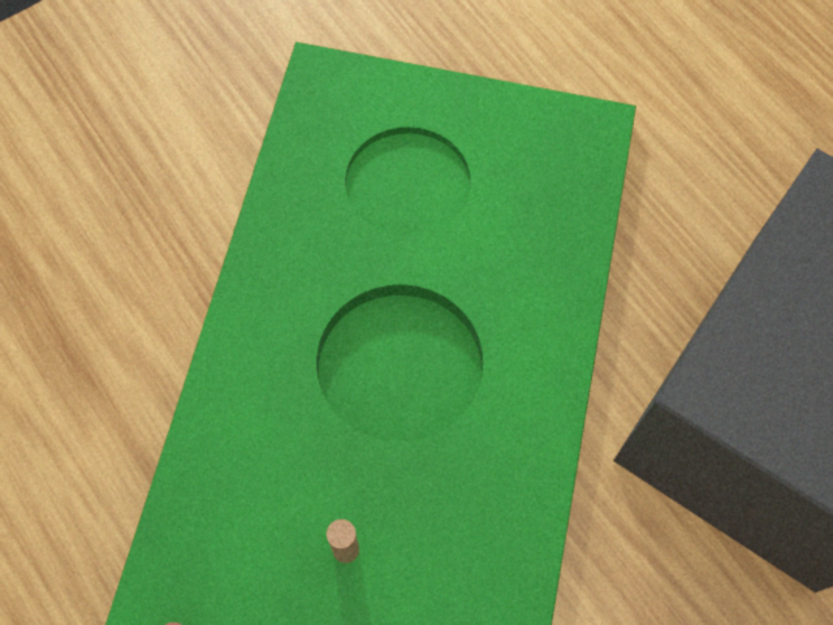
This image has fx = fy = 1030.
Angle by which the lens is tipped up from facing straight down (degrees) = 23
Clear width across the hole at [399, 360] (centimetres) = 4.9
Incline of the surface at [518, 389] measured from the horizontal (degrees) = 0
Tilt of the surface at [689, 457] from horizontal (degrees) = 90
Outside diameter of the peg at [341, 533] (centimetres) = 0.7
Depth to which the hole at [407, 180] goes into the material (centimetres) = 0.4
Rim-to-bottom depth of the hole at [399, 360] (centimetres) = 0.8
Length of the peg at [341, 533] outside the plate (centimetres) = 2.3
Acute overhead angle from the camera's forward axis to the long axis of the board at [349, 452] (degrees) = 11
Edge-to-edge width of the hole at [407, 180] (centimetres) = 4.0
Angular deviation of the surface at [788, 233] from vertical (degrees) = 90
